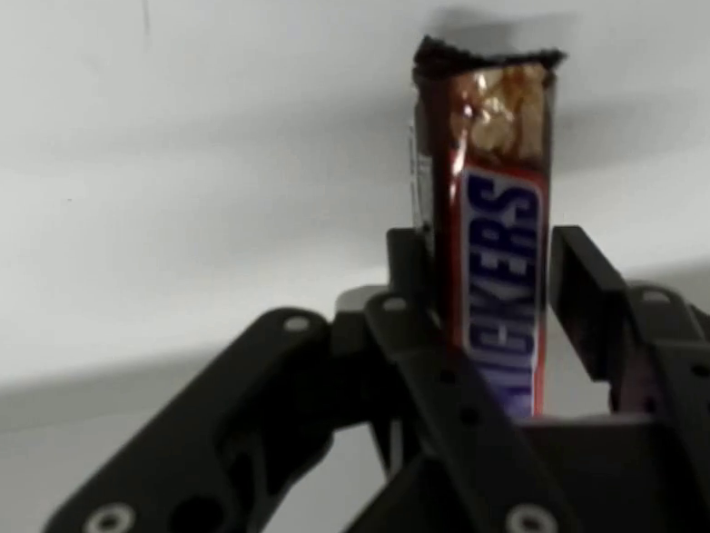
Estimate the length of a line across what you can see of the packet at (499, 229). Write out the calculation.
Actual size ≈ 3.1 cm
Edge pixels: (416, 224), (549, 233)
Size in pixels = √((549 − 416)² + (233 − 224)²) = 133 px
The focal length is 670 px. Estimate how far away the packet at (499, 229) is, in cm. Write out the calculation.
Distance from the camera = focal length × actual size ÷ size in pixels = 670 × 3.1 ÷ 133 = 15.6 cm
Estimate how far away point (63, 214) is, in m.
0.205
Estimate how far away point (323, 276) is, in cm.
27.6
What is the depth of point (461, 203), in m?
0.145
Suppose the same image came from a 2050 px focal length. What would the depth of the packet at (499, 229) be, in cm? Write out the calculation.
Distance from the camera = focal length × actual size ÷ size in pixels = 2050 × 3.1 ÷ 133 = 47.8 cm
